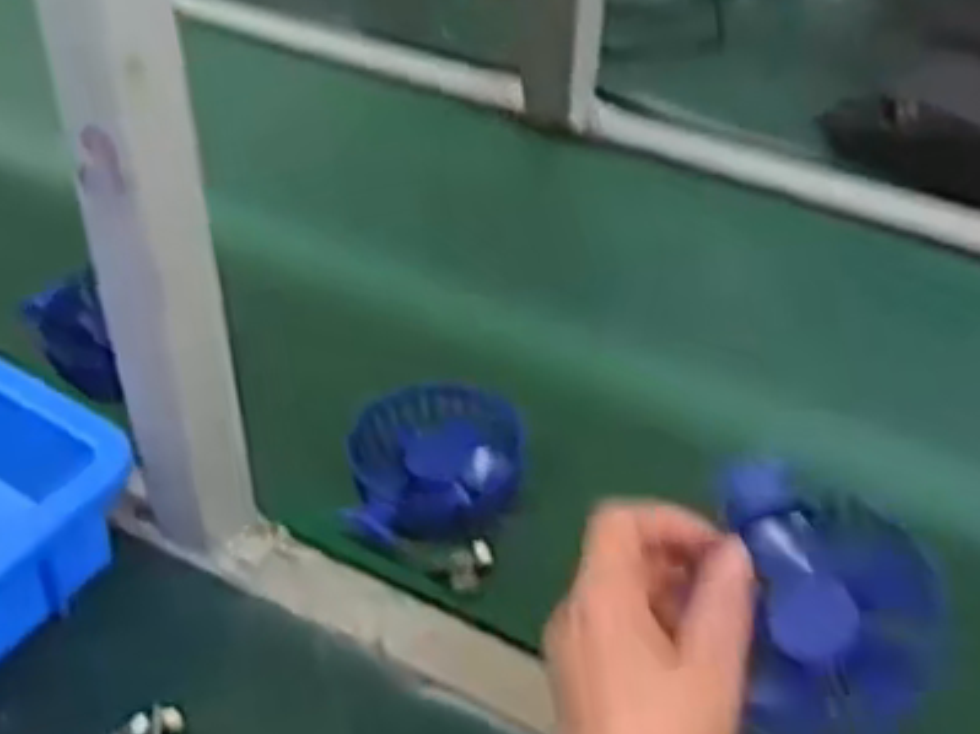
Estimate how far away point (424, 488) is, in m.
0.748
